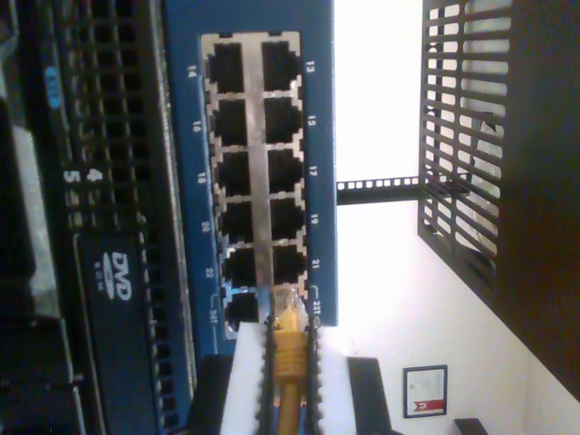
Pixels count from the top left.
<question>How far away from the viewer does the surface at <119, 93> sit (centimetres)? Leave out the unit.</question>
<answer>13.3</answer>
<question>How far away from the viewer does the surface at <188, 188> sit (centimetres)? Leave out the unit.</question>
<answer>15.1</answer>
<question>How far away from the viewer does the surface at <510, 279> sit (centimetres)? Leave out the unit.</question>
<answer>38.5</answer>
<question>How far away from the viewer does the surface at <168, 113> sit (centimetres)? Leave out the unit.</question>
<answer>14.0</answer>
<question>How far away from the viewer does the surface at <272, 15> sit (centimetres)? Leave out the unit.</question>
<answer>14.1</answer>
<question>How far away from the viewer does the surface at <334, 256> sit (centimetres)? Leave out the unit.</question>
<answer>16.3</answer>
